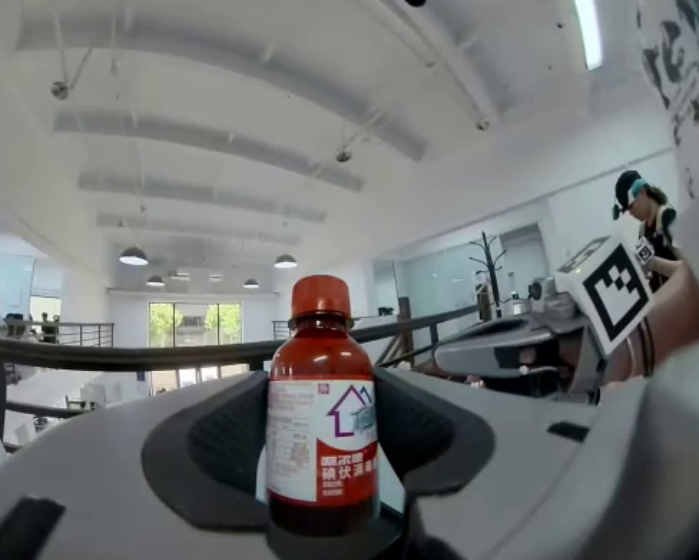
pixel x=271, y=123 distance to camera: 2.59 m
pixel x=284, y=73 distance from pixel x=486, y=174: 3.11 m
depth to pixel x=284, y=73: 1.79 m
pixel x=404, y=79 depth from viewpoint: 2.08 m
pixel x=486, y=174 depth from viewpoint: 2.89 m
camera-to-pixel x=162, y=149 distance: 2.36 m
pixel x=456, y=136 camera distance: 3.14 m
